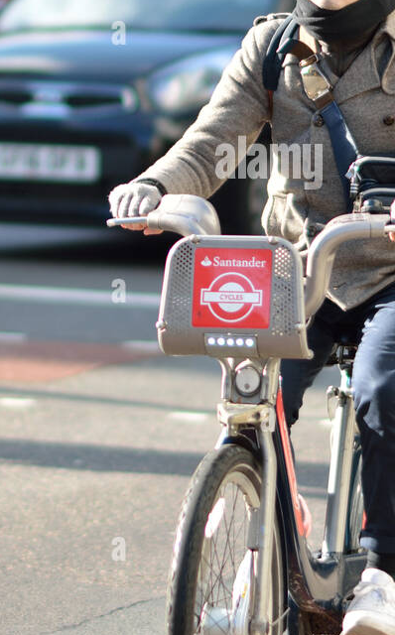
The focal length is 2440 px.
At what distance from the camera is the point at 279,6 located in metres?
12.7

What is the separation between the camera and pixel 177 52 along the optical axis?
40.2 feet

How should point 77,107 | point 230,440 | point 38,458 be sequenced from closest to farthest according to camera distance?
point 230,440 < point 38,458 < point 77,107

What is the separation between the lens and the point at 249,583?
4494 mm

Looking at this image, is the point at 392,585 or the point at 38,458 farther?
the point at 38,458

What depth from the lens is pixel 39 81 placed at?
1219 centimetres

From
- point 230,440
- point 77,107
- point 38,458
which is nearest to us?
point 230,440

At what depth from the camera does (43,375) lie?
9.15 m

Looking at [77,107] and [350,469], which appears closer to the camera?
[350,469]

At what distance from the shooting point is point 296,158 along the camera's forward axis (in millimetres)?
4893

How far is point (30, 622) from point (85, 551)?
71cm

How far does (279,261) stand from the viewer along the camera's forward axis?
435 centimetres

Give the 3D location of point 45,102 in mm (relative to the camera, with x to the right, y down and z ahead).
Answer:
(-759, -1069, 12140)

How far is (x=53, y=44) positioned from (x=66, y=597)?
268 inches

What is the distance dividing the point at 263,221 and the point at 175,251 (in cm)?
58

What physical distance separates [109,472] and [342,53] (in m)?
2.83

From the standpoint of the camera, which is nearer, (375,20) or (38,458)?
(375,20)

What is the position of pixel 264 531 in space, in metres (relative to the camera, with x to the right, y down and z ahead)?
(0.12, 0.39, 4.48)

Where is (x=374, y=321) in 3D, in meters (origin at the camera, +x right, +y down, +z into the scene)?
(0.35, 0.01, 4.78)

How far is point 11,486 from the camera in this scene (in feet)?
23.9

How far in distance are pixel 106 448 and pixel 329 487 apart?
3.11 m

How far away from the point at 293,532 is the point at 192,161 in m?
0.77

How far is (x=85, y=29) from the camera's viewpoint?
12.7m
